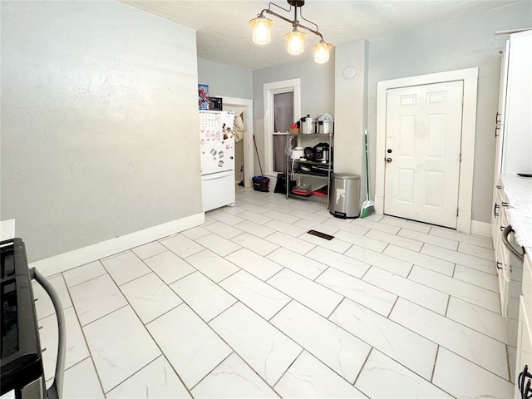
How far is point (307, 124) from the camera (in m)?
4.754
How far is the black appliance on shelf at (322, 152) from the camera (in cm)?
471.1
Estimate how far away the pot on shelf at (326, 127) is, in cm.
451.6
